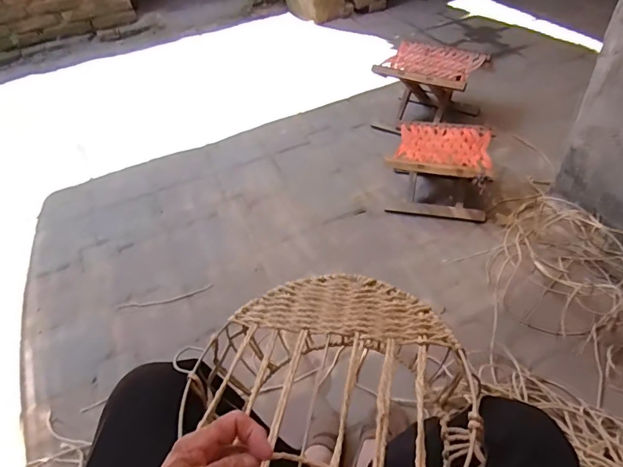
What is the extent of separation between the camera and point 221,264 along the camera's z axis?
1.24m

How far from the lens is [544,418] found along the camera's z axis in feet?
1.38

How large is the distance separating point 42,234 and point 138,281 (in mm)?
404

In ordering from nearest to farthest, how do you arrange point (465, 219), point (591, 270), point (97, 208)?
point (591, 270) → point (465, 219) → point (97, 208)

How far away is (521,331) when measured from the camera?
1021 mm

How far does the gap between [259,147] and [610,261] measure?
1.15 meters

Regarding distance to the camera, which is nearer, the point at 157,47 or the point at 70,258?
the point at 70,258

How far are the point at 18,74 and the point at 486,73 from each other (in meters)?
2.27

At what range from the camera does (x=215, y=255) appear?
4.148ft

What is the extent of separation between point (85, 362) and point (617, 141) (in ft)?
4.45

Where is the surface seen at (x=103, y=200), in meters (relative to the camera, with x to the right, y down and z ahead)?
(-0.683, -0.108, 1.492)

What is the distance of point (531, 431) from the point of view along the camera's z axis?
16.33 inches

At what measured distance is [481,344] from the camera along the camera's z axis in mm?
1045

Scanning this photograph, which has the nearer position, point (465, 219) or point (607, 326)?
point (607, 326)

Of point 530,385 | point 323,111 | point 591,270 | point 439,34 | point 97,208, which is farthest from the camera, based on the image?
point 439,34

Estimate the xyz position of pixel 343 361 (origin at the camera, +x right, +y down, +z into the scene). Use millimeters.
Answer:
(71, 283, 1004)

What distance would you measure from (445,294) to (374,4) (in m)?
2.09

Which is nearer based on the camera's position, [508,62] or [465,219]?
[465,219]

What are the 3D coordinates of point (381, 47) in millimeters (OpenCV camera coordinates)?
(368, -981, 2395)

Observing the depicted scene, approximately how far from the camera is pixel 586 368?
978 mm

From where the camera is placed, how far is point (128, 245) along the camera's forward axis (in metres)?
1.31

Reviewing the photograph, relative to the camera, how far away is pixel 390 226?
1.32 m

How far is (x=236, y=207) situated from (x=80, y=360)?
614mm
